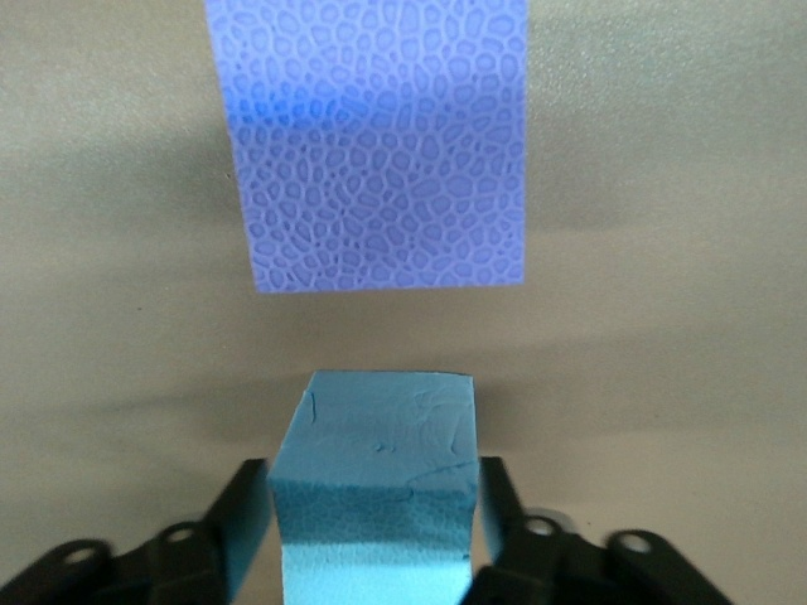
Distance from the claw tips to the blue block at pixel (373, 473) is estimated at 0.027 m.
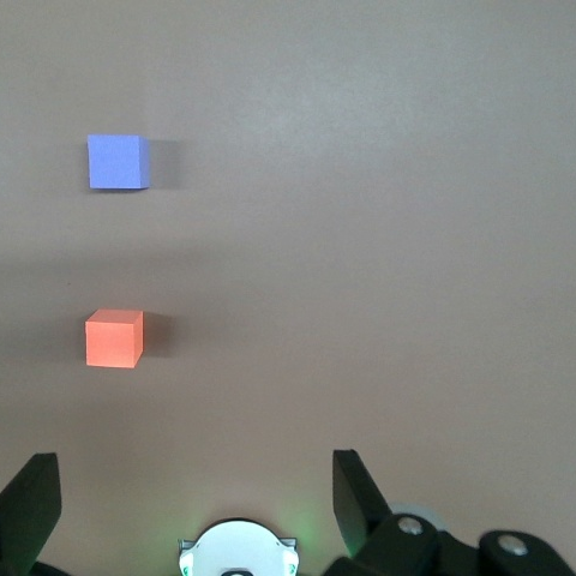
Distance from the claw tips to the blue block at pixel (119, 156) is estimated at 0.442 m.
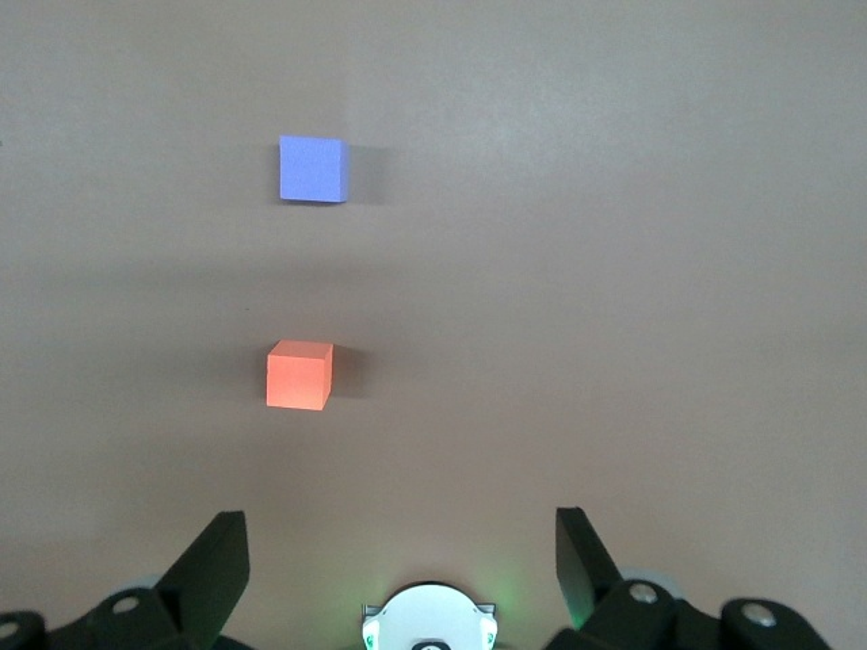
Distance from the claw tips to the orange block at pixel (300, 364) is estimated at 0.429 m.
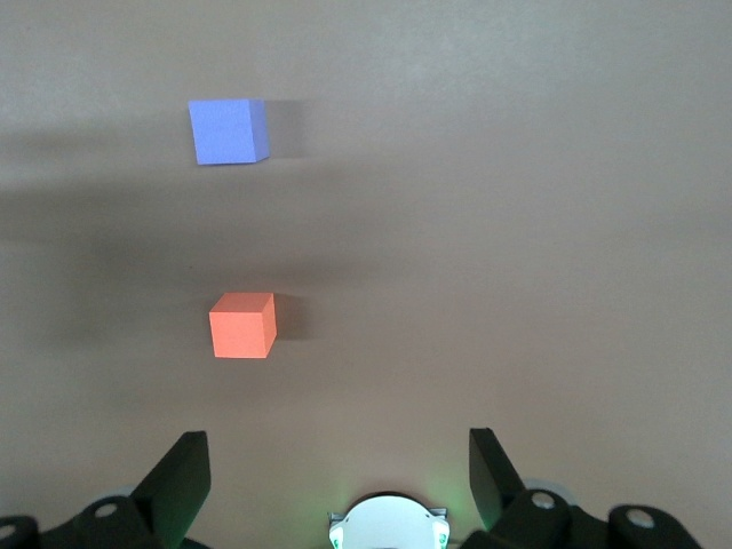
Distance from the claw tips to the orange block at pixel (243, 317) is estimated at 0.370 m.
